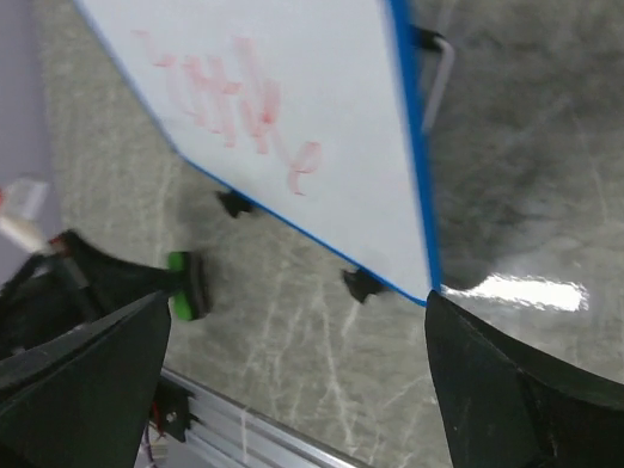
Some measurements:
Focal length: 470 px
distance camera point (43, 259)
[cm] Answer in JSON. -> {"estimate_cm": 40.4}
10 centimetres: is point (257, 174) farther than that from the camera? Answer in JSON. -> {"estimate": true}
Give me the depth of point (536, 119). [cm] Answer in JSON. -> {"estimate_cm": 25.0}
What's the camera's distance to point (454, 381)? [cm] Answer in JSON. -> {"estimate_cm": 11.9}
